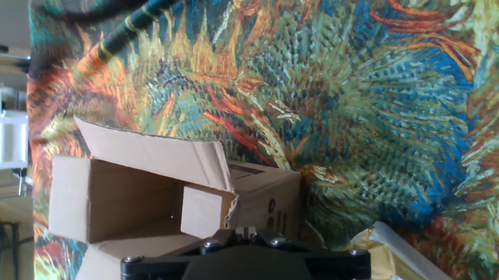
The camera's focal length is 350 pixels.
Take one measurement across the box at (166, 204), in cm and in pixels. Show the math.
Physical size ≈ 29.8 cm
Endpoints: (51, 196), (297, 214)
Size in the image = √((297 − 51)² + (214 − 196)²) = 247 px
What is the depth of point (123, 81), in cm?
59.2
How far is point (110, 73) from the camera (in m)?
0.609
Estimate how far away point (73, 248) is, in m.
0.681
